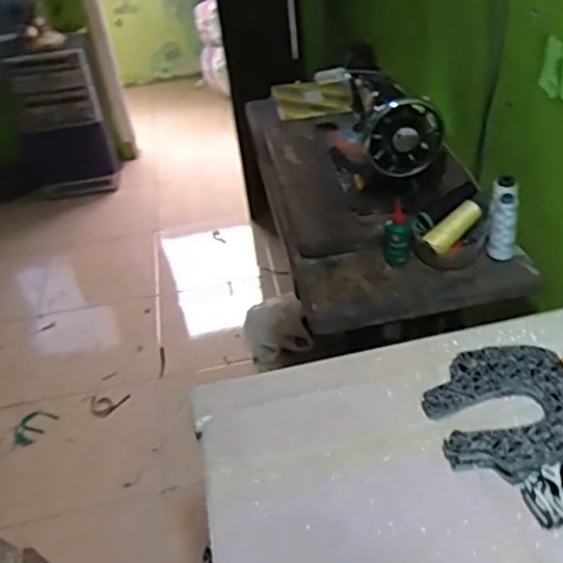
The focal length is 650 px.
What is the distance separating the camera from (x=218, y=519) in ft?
2.391

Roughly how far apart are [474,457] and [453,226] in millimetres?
432

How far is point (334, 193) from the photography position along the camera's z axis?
4.080 feet

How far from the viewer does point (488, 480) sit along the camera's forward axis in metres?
0.737

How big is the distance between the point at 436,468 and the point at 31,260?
210.1 centimetres

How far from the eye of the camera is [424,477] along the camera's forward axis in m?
0.757

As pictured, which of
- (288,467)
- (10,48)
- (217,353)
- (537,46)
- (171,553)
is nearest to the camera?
(288,467)

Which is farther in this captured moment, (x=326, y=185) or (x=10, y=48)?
(x=10, y=48)

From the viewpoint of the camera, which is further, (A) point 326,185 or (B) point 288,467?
(A) point 326,185

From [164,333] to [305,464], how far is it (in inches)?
53.42

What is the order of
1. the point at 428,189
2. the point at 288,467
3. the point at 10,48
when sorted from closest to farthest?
the point at 288,467
the point at 428,189
the point at 10,48

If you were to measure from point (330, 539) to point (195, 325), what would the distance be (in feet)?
5.206

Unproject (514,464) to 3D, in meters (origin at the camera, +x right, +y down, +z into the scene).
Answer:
(0.270, 0.212, 0.727)

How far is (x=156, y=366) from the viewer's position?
2000mm

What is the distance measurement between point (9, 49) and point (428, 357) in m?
2.314

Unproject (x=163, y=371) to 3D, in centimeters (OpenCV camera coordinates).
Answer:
(-35.1, 27.1, 198.2)

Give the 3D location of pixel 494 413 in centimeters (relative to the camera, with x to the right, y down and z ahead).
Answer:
(27.8, 17.3, 82.3)

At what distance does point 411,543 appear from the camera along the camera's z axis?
692 mm

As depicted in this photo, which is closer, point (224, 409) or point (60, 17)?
point (224, 409)

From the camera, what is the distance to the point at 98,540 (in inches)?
60.92

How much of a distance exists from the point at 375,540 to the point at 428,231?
54.3 centimetres

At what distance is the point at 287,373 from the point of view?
0.891m

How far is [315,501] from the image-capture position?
2.451 feet
